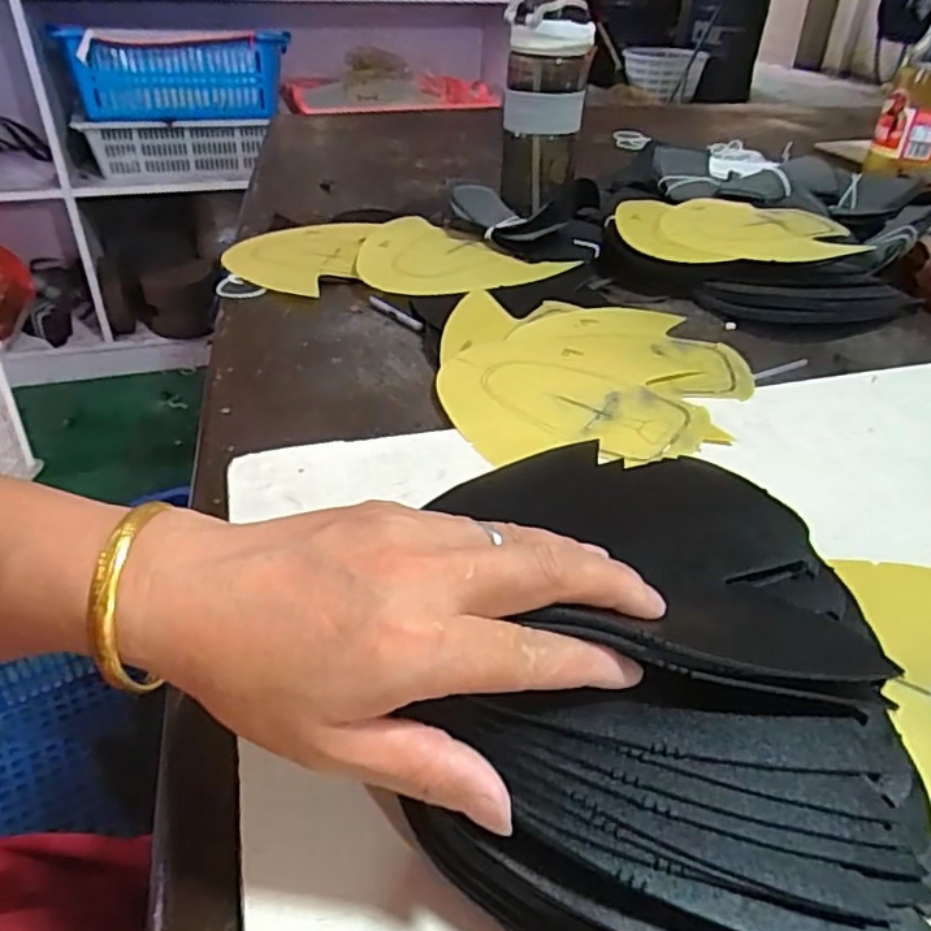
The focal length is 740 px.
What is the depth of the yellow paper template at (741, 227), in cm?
71.5
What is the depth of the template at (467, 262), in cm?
68.2
